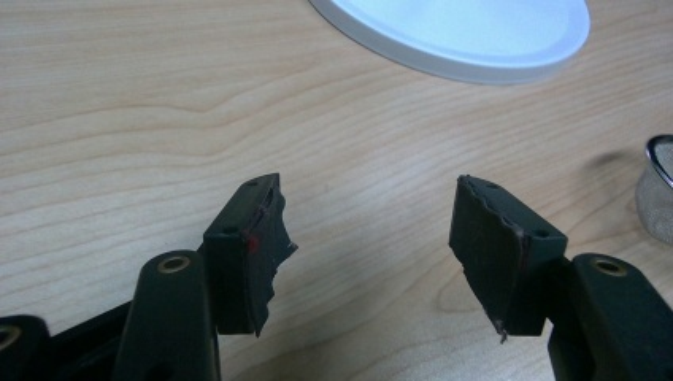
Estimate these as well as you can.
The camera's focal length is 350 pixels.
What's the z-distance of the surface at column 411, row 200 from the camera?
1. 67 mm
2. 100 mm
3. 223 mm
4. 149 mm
4

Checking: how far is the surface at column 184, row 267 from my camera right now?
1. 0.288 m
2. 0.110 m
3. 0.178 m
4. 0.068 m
4

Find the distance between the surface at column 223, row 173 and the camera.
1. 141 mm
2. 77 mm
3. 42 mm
1

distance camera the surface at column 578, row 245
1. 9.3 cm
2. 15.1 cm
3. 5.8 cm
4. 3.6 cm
2

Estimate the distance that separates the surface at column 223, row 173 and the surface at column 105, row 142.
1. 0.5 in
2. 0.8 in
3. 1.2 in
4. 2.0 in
4

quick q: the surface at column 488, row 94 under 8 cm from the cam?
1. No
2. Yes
1

